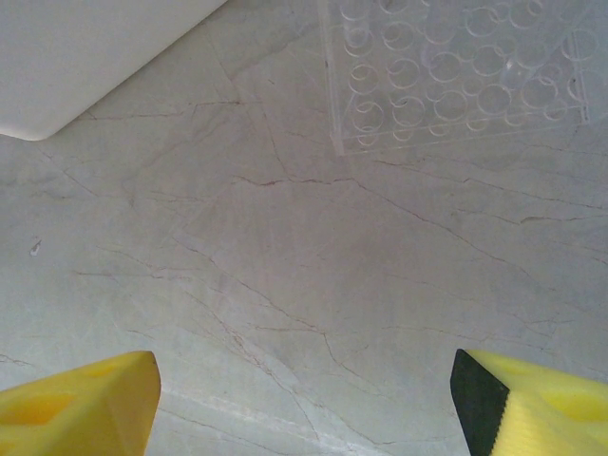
range to pixel 507,252 = 19 cm.
estimated 3D distance, pixel 400,166 to pixel 176,427 = 19 cm.
pixel 550,217 camera distance = 19 cm.
